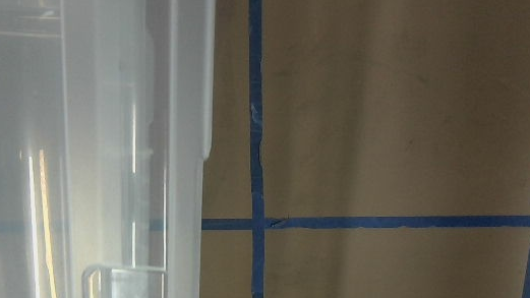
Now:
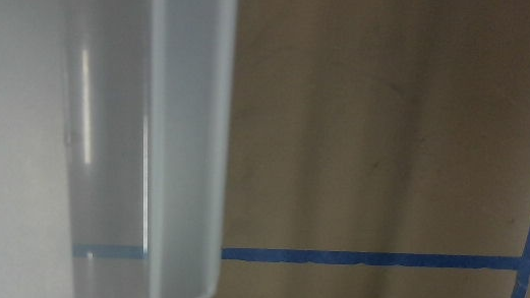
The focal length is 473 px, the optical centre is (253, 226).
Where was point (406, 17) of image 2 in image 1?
[428, 26]
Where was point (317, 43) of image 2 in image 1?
[361, 48]
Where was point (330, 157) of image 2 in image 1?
[374, 137]
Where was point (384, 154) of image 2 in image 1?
[416, 133]
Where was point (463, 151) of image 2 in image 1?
[479, 128]
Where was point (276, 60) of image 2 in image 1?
[330, 63]
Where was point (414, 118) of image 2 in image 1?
[439, 103]
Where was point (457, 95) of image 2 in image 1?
[471, 83]
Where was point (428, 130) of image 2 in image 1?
[451, 112]
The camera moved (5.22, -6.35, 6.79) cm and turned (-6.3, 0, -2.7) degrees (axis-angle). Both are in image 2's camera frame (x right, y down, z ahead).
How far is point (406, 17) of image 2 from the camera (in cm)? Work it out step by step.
Same point in image 1: (428, 26)
Lens distortion: small
Corrected for the turn = (428, 26) rotated by (6.3, 0, 2.7) degrees = (448, -29)
Disparity in y = -29 − 17 = -46 px
Pixels from centre = -29 − 226 = -255 px
Depth = (focal length × move down − pixels from centre × move ahead) ÷ disparity = (473 × (-6.35) − (-255) × 6.79) ÷ (-46) = (-3003.55 − (-1731.45)) ÷ (-46) = -1272.1 ÷ (-46) = 27.7 cm
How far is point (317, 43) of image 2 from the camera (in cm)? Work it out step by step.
Same point in image 1: (361, 48)
Lens distortion: small
Corrected for the turn = (361, 48) rotated by (6.3, 0, 2.7) degrees = (376, -8)
Disparity in x = 376 − 317 = 59 px
Pixels from centre = 376 − 253 = 123 px
Depth = (focal length × move right − pixels from centre × move ahead) ÷ disparity = (473 × 5.22 − 123 × 6.79) ÷ 59 = (2469.06 − 835.17) ÷ 59 = 1633.89 ÷ 59 = 27.7 cm
